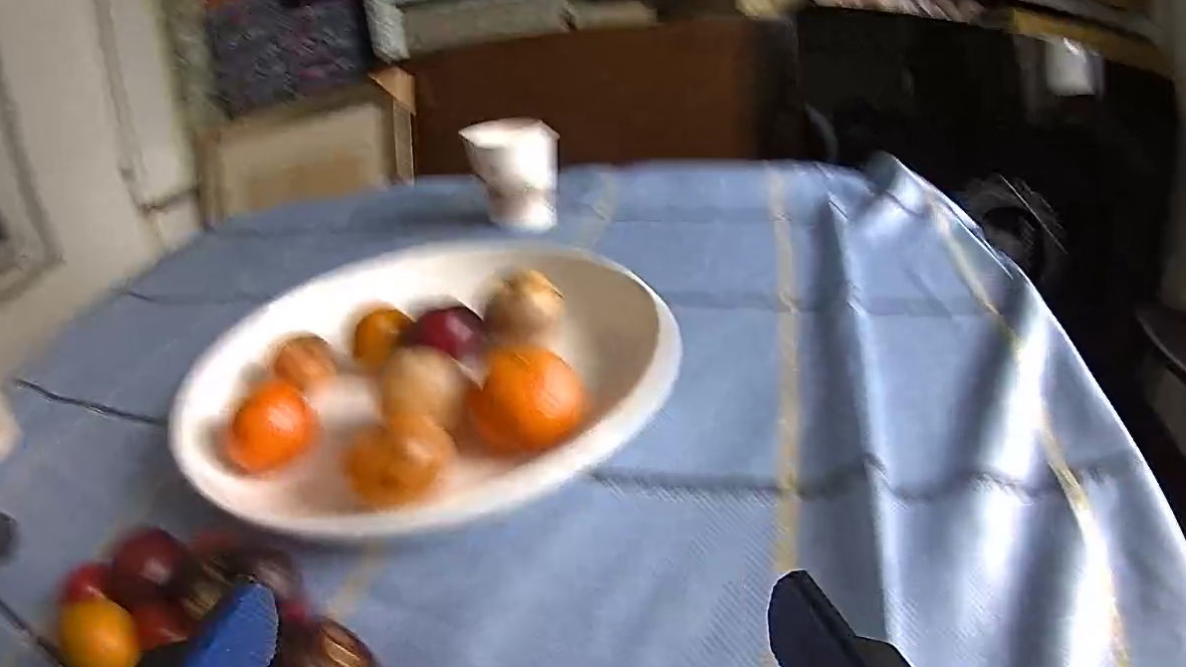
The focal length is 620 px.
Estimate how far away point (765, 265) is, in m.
0.40
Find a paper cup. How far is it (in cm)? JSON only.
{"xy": [508, 152], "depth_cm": 47.9}
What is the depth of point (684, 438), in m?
0.27
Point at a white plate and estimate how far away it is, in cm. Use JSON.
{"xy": [618, 336], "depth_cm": 31.6}
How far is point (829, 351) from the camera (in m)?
0.30
